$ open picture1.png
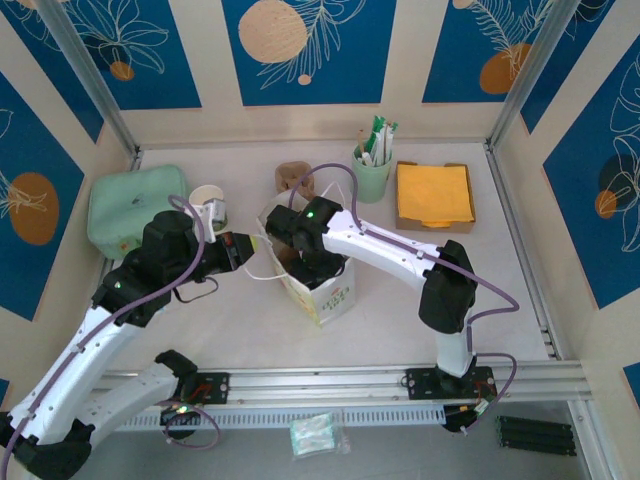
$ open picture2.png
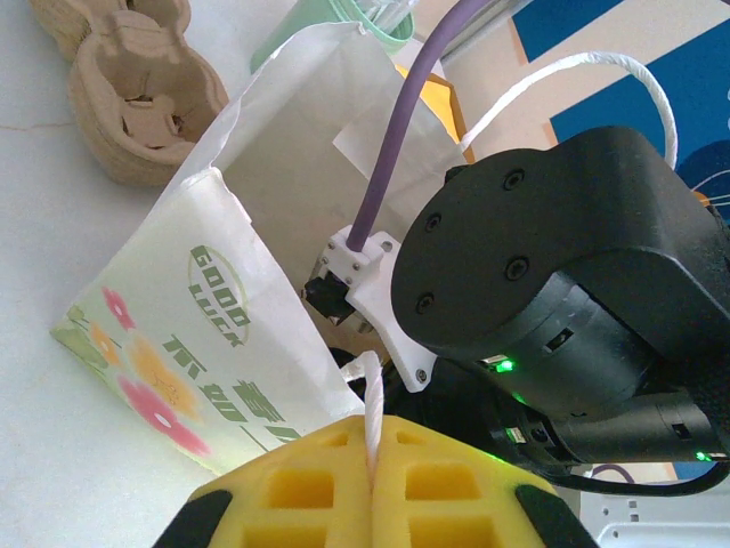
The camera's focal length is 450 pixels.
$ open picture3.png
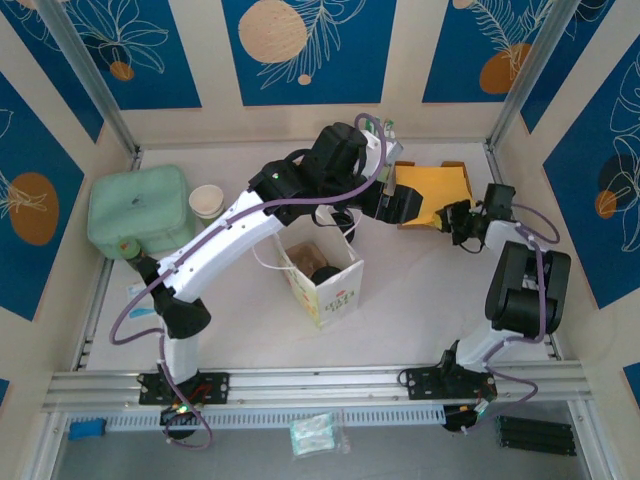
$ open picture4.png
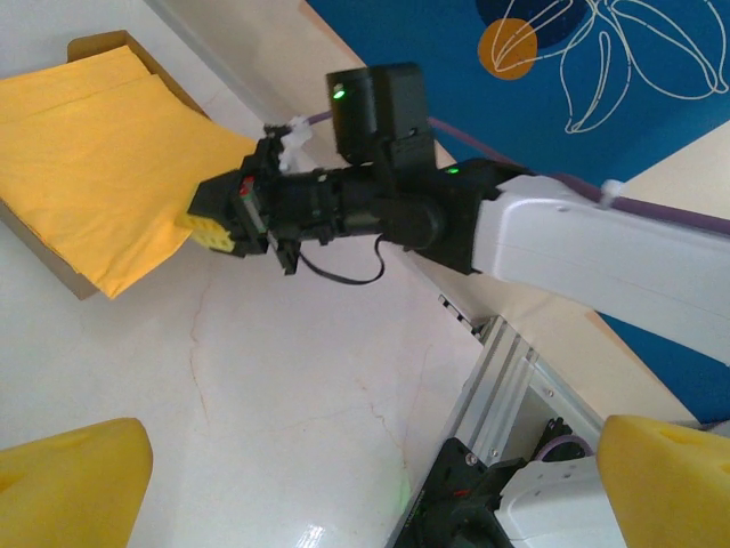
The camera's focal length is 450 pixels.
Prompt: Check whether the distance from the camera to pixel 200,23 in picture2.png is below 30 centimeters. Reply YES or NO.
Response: NO

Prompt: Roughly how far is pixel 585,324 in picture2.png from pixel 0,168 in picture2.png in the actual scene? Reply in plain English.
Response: The real-world distance between pixel 585,324 in picture2.png and pixel 0,168 in picture2.png is approximately 38.2 centimeters.

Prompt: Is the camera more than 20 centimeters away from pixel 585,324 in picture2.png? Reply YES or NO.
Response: NO

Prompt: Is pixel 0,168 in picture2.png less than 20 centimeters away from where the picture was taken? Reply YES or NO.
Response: NO

